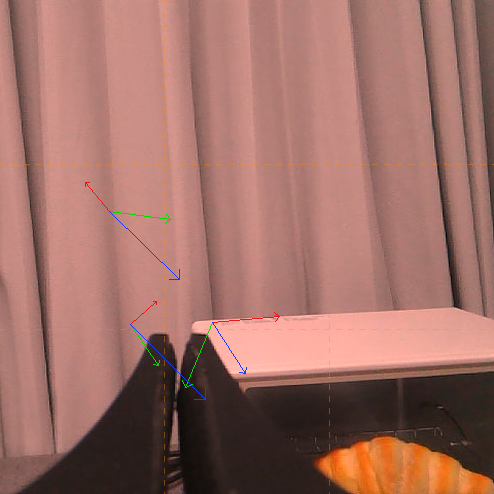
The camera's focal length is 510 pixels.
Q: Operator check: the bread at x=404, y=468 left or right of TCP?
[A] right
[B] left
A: A
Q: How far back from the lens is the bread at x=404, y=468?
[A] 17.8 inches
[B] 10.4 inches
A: A
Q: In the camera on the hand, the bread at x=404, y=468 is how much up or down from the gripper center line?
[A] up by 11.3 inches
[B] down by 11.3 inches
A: B
